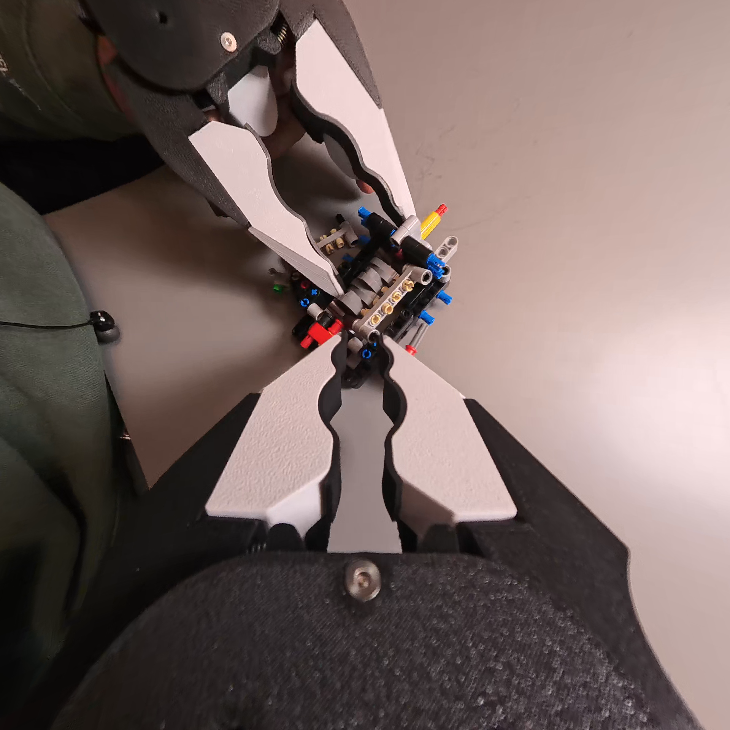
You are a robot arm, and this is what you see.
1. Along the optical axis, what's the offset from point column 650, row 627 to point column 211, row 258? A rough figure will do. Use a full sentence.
The distance from the camera to point column 211, row 258 exceeds that to point column 650, row 627 by 7 centimetres.
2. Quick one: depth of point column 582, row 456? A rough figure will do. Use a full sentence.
The depth of point column 582, row 456 is 17 centimetres.
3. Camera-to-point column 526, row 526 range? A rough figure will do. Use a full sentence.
From the lens, point column 526, row 526 is about 6 centimetres away.
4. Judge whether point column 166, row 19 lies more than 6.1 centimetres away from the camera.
Yes
